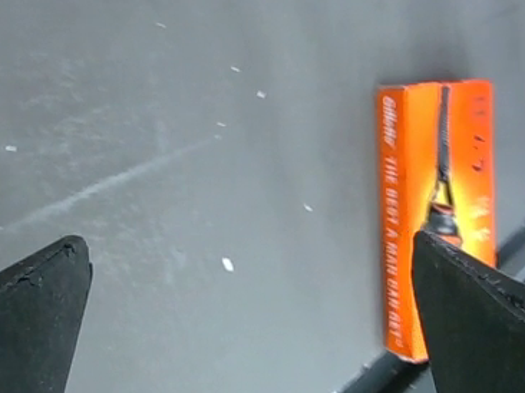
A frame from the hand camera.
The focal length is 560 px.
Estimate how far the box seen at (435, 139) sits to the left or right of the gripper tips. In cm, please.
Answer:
11.9 centimetres to the right
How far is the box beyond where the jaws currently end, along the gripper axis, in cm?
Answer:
16.7 centimetres
